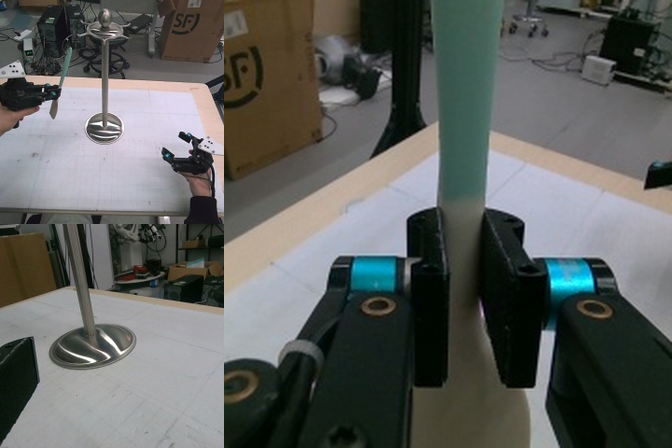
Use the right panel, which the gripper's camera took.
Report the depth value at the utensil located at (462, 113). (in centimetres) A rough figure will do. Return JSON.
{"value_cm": 8}
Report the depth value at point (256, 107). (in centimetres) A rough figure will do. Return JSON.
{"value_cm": 162}
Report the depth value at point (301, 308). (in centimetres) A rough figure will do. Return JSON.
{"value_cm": 39}
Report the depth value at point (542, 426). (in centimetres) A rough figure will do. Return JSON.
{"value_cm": 33}
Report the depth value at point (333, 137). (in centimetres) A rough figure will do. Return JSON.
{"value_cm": 207}
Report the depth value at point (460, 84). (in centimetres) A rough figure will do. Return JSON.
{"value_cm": 8}
